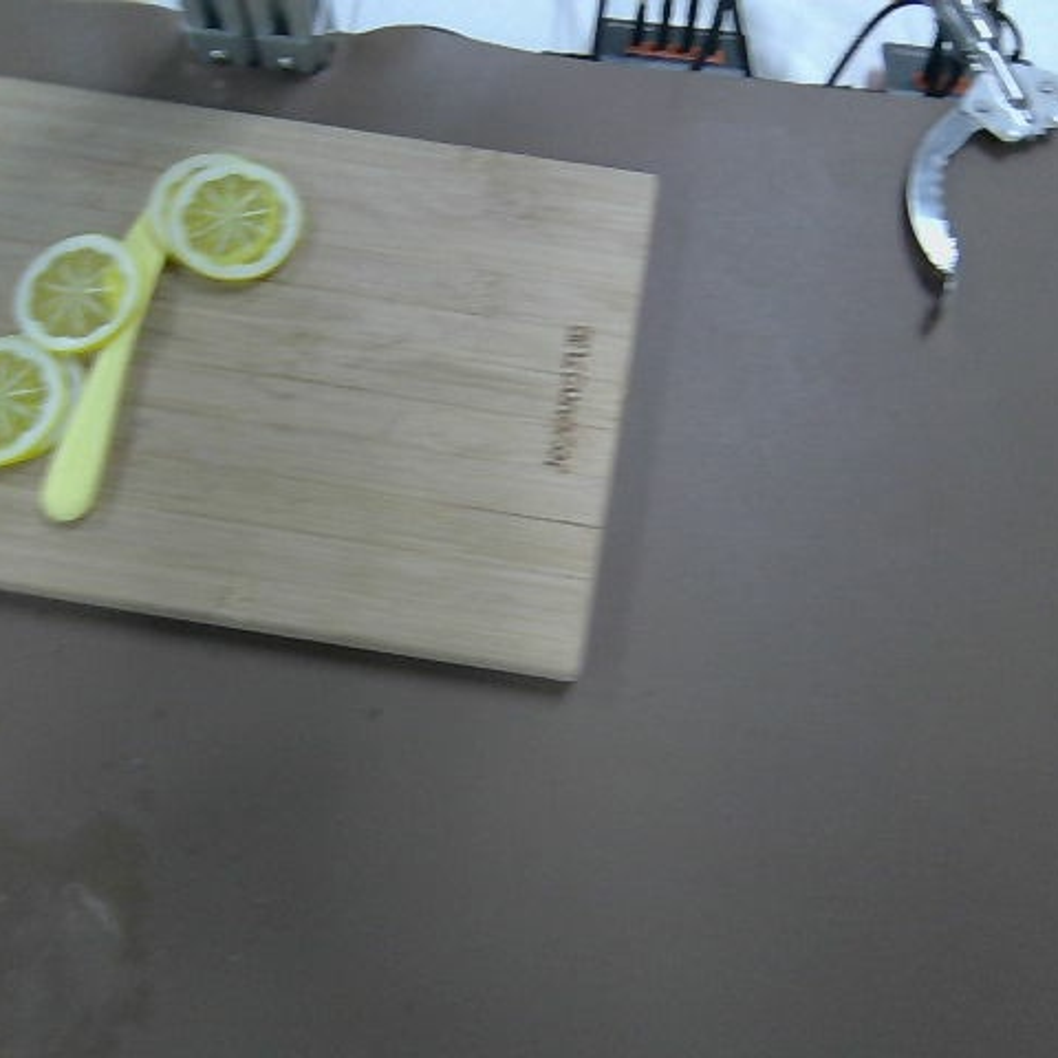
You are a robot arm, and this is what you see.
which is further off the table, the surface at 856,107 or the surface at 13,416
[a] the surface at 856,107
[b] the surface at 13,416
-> [b]
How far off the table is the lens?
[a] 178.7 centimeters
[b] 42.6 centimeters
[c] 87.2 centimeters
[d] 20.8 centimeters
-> [b]
